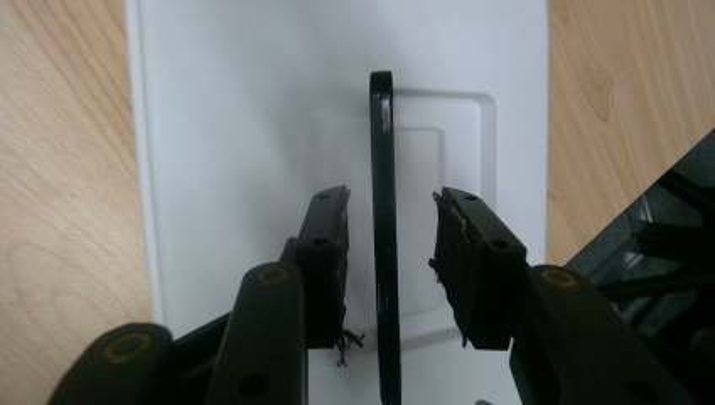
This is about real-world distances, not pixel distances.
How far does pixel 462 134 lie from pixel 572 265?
109.2cm

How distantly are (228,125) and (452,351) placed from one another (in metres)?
0.138

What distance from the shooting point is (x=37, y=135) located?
129 mm

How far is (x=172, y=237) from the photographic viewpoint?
12.9 cm

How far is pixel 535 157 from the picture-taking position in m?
0.184

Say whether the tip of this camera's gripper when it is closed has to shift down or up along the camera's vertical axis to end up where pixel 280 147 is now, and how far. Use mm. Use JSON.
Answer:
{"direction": "up", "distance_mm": 27}

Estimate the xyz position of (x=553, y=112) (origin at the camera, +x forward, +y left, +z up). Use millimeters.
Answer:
(216, -117, 53)

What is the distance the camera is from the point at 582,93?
223 millimetres

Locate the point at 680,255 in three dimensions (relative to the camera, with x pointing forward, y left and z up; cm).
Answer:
(108.6, -96.5, -16.1)

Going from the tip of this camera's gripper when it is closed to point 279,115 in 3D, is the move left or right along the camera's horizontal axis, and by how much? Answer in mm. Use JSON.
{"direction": "left", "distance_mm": 37}

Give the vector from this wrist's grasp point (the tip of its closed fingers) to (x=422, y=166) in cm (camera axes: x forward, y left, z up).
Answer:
(4.8, -2.0, 2.2)

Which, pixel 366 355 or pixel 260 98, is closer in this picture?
pixel 260 98

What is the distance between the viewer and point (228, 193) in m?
0.132

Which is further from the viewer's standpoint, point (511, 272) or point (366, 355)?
point (366, 355)

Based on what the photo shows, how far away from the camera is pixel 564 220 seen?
22.6cm

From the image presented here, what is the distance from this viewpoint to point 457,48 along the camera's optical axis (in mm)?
156

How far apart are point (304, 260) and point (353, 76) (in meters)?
0.089

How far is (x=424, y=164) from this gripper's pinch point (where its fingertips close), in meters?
0.057

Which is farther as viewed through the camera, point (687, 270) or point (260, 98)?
point (687, 270)

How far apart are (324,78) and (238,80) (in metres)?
0.031

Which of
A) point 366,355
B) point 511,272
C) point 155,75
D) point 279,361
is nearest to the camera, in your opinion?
point 279,361

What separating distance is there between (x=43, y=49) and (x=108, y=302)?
0.309 ft

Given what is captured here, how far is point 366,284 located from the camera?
158 mm

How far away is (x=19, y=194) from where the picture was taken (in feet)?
0.420

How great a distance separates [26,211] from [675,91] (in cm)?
37.1

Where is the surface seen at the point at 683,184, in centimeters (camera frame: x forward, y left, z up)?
(101.7, -91.3, 4.8)

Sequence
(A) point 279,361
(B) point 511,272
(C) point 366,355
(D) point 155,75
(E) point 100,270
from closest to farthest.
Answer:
1. (A) point 279,361
2. (B) point 511,272
3. (D) point 155,75
4. (E) point 100,270
5. (C) point 366,355
